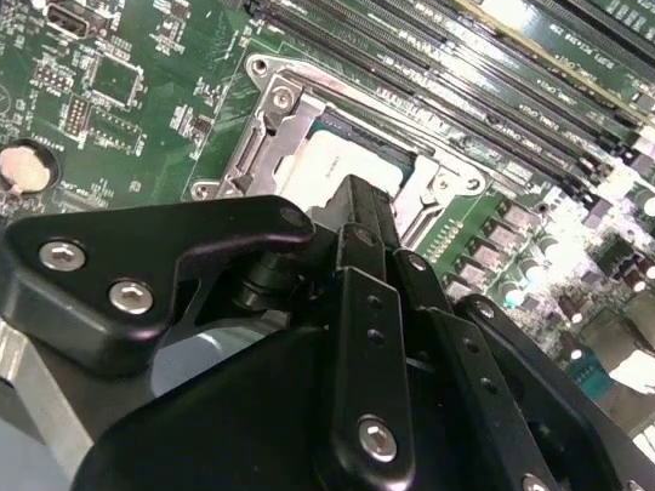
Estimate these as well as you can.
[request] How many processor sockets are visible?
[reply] There is one processor socket visible.
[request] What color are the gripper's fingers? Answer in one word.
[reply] Black
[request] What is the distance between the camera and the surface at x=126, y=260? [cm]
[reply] About 7.6 centimeters.
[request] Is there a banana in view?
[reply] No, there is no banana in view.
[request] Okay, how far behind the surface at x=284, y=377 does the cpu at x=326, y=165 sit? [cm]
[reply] by 10.9 centimeters
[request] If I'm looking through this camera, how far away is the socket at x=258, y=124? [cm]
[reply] The depth is 17.8 centimeters.
